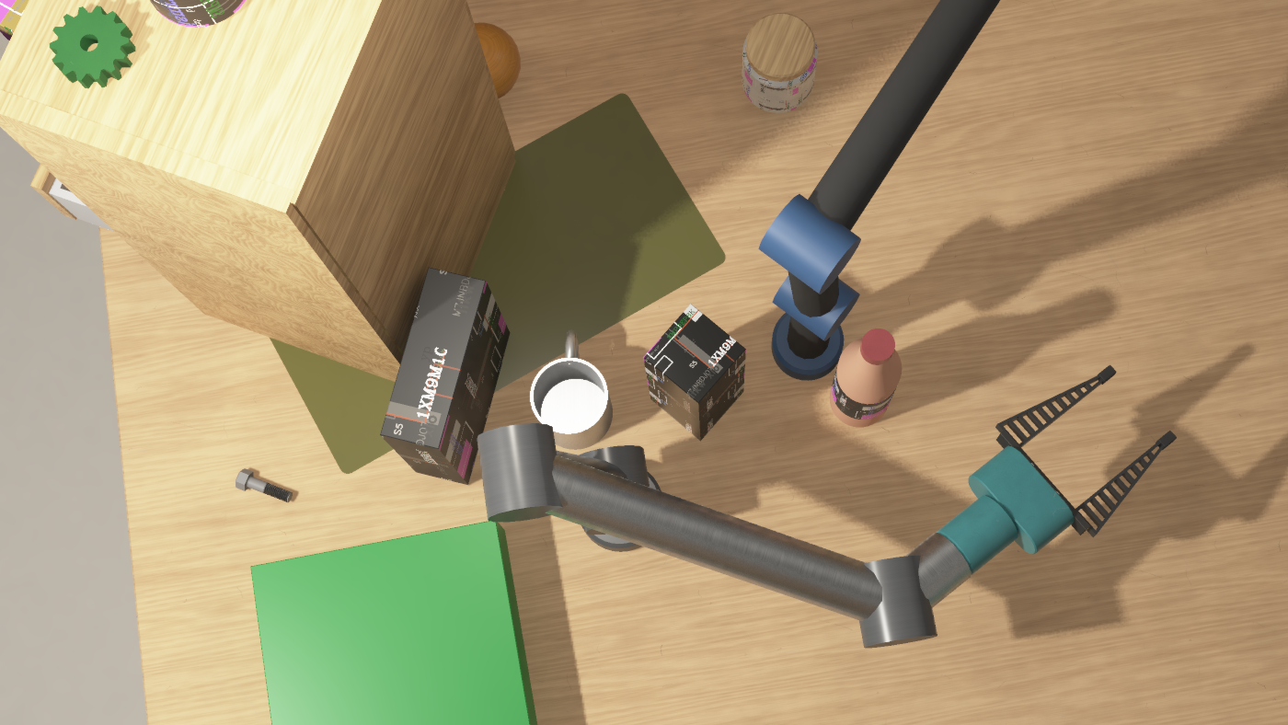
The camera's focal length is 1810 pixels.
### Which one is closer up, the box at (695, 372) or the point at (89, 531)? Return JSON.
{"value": "box at (695, 372)"}

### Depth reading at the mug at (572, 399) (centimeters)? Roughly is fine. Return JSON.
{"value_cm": 185}

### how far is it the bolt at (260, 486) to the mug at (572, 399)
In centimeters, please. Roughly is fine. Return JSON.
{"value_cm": 33}

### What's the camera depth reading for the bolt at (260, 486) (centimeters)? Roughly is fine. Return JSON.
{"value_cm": 183}

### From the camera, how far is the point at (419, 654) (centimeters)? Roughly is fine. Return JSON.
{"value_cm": 173}

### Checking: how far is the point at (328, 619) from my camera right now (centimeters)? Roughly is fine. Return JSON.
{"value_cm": 174}

